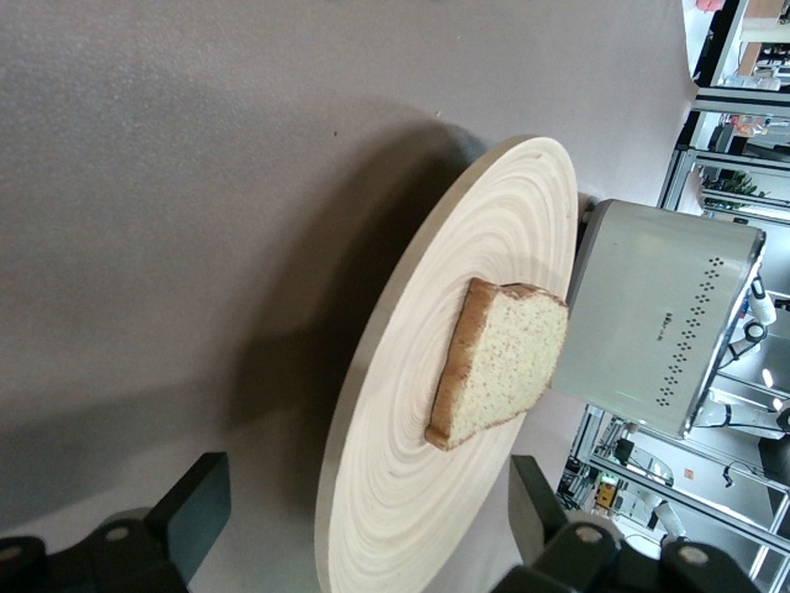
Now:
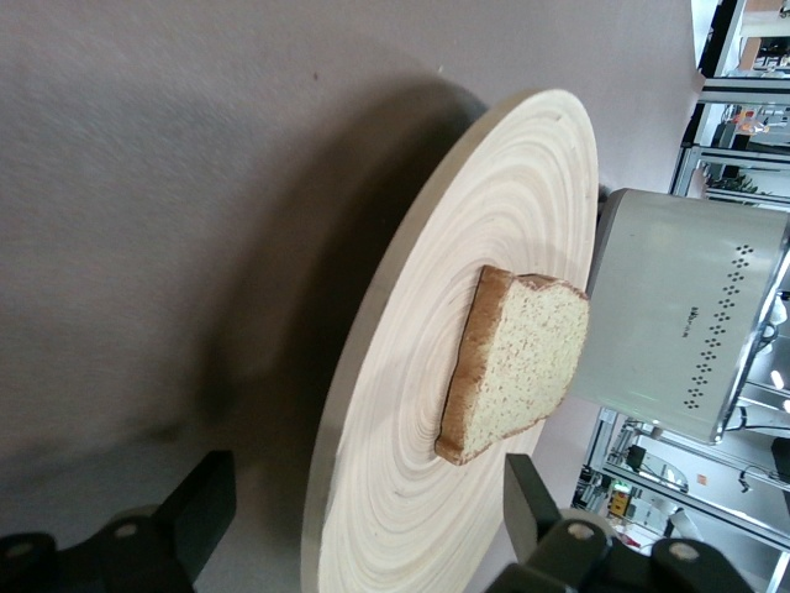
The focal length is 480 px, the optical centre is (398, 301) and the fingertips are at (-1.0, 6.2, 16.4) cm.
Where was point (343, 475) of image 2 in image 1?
[348, 456]
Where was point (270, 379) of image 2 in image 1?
[294, 365]
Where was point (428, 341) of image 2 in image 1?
[422, 344]
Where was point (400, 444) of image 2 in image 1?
[395, 431]
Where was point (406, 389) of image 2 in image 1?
[401, 385]
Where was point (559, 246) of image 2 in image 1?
[542, 259]
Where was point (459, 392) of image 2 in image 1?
[448, 387]
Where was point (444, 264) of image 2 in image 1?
[438, 280]
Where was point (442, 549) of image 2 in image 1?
[430, 523]
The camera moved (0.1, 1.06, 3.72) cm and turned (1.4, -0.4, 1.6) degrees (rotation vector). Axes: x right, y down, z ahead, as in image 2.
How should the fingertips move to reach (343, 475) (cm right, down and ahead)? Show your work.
In image 1: (348, 456)
Lens distortion: small, but there's too little parallax to triangulate reliably
Depth ≈ 16.3 cm
Right of the camera = (x − centre x) × depth ÷ focal length = (343 − 398) × 16.3 ÷ 480 = -1.9 cm
Down from the camera = (y − centre y) × depth ÷ focal length = (475 − 301) × 16.3 ÷ 480 = 5.9 cm
Offset = (right, down, depth) − fingertips = (-1.9, 5.9, 16.3) − (-1.0, 6.2, 16.4) = (-0.9, -0.3, -0.1) cm
Between the fingers? yes
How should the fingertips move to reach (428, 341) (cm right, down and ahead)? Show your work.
In image 1: (422, 344)
Lens distortion: small
Without the rotation = (422, 344) rotated by (-1.4, 0.4, -1.6) degrees = (427, 355)
Disparity in y = 355 − 341 = 14 px
Pixels from centre = 355 − 301 = 54 px
Depth = (focal length × move down − pixels from centre × move ahead) ÷ disparity = (480 × 1.06 − 54 × 3.72) ÷ 14 = (508.8 − 200.88) ÷ 14 = 307.92 ÷ 14 = 22.0 cm
Right of the camera = (x − centre x) × depth ÷ focal length = (428 − 398) × 22.0 ÷ 480 = 1.4 cm
Down from the camera = (y − centre y) × depth ÷ focal length = (341 − 301) × 22.0 ÷ 480 = 1.8 cm
Offset = (right, down, depth) − fingertips = (1.4, 1.8, 22.0) − (-1.0, 6.2, 16.4) = (2.4, -4.4, 5.6) cm
Between the fingers? no
